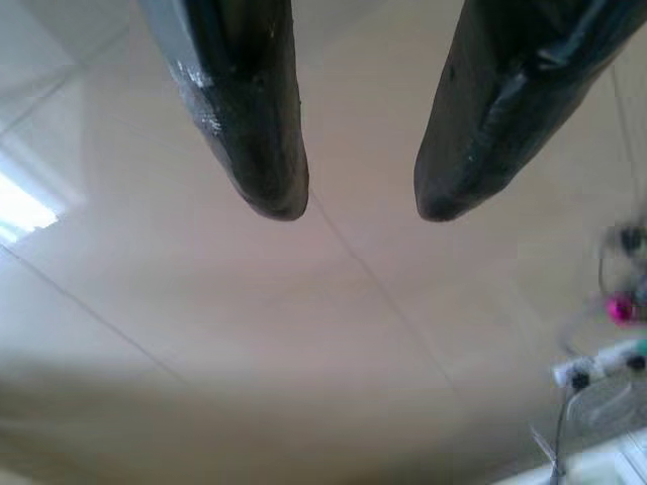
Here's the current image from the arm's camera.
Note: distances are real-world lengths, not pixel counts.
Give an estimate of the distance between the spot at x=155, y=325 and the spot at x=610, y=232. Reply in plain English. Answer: The 3D distance between the spot at x=155, y=325 and the spot at x=610, y=232 comes to 108.7 centimetres.
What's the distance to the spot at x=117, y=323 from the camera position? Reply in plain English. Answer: The spot at x=117, y=323 appears at a camera distance of 93.2 centimetres.
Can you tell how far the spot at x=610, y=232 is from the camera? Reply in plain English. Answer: The range from the camera to the spot at x=610, y=232 is 92.4 centimetres.
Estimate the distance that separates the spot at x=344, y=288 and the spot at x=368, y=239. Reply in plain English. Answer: In the real scene, the spot at x=344, y=288 and the spot at x=368, y=239 are separated by 13.5 centimetres, point to point.
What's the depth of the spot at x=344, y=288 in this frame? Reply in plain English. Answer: Relative to the camera, the spot at x=344, y=288 sits at a depth of 93.3 centimetres.
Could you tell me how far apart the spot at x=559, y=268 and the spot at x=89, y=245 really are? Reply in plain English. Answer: Going straight from the spot at x=559, y=268 to the spot at x=89, y=245 covers 106.8 centimetres.
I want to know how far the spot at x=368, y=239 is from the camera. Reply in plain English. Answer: Measured from the camera, the spot at x=368, y=239 is 87.6 centimetres away.
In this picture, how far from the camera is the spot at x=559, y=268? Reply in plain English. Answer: Measured from the camera, the spot at x=559, y=268 is 94.7 centimetres away.
